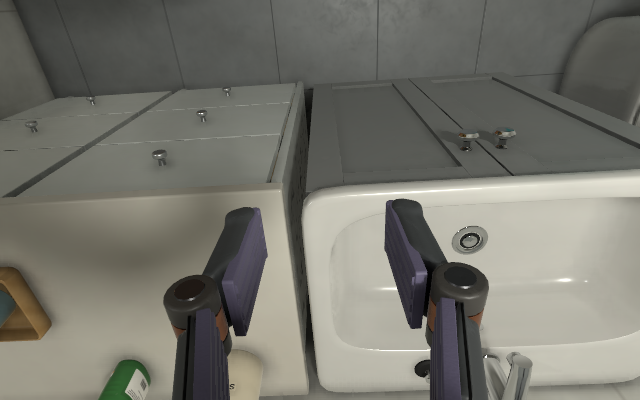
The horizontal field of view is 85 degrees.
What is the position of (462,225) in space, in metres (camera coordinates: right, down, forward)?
(0.262, 0.047, 0.646)

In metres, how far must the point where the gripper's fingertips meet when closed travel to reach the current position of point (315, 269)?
0.39

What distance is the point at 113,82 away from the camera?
1199mm

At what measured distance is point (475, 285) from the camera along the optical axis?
0.310 feet

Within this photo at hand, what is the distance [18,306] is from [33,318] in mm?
42

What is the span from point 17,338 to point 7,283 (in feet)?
0.40

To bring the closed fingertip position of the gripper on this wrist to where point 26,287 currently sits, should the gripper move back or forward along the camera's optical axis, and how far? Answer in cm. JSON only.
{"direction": "forward", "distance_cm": 39.1}

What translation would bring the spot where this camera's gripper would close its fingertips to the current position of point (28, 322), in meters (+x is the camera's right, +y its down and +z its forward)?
(-0.475, 0.181, 0.435)

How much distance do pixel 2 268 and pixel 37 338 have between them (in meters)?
0.13

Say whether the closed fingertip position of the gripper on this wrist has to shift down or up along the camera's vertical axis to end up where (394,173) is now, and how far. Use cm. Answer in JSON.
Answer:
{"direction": "up", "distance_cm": 5.8}

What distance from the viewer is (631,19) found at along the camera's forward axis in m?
0.98

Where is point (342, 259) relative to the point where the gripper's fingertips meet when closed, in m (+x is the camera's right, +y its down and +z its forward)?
(0.039, 0.089, 0.499)

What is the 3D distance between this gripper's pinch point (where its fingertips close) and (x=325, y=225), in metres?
0.34

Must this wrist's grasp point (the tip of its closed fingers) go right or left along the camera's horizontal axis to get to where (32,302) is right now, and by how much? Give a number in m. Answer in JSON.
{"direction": "left", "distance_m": 0.440}

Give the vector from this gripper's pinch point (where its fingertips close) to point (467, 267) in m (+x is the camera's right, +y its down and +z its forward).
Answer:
(0.041, 0.001, -0.034)

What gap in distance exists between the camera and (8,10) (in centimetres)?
106.2

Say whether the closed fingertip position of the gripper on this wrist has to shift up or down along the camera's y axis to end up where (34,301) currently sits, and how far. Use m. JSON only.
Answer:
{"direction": "down", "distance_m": 0.138}

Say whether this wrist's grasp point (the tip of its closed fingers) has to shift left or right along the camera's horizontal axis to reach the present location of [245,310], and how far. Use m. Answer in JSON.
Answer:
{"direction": "left", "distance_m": 0.026}

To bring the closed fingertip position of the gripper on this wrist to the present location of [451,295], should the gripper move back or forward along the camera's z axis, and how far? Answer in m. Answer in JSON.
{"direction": "back", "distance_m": 0.042}

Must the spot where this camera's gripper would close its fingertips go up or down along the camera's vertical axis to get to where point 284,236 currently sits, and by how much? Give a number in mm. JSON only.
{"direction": "down", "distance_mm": 33}
